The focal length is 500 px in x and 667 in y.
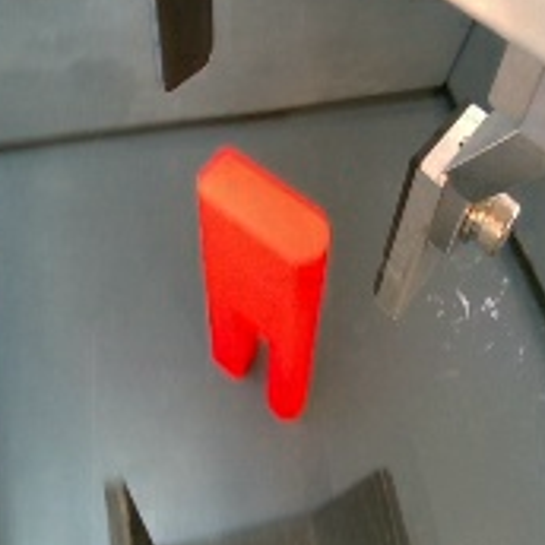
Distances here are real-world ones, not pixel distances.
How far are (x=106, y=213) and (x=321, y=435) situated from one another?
0.166m

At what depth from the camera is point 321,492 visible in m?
0.236

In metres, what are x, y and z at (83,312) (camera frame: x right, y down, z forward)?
(-0.106, 0.017, 0.274)

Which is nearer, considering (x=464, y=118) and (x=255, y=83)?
(x=464, y=118)

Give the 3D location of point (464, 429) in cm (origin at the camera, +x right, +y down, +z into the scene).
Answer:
(9.5, 5.9, 25.3)

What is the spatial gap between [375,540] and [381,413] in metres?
0.064

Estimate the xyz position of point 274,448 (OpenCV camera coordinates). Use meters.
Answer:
(0.001, 0.065, 0.245)

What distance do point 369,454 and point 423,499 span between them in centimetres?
2.8

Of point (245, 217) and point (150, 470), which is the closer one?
point (245, 217)

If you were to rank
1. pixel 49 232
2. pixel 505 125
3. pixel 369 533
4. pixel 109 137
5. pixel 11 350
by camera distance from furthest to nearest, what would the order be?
1. pixel 109 137
2. pixel 49 232
3. pixel 11 350
4. pixel 369 533
5. pixel 505 125

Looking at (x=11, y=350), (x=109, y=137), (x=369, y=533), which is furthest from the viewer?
(x=109, y=137)

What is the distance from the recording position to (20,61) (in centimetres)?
31.4

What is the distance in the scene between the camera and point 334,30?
0.339 m

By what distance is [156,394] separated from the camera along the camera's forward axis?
0.835 feet

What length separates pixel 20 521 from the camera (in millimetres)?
224

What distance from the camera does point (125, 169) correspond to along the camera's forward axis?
0.324 metres

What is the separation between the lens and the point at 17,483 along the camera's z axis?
9.09 inches

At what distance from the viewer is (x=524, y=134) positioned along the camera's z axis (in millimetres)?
91

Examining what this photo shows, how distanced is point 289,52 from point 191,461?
21.3 centimetres

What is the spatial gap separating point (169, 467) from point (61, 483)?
5.1 centimetres

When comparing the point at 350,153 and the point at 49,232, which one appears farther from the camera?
the point at 350,153

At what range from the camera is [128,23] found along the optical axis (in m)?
0.320

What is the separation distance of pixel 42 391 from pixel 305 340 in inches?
5.65
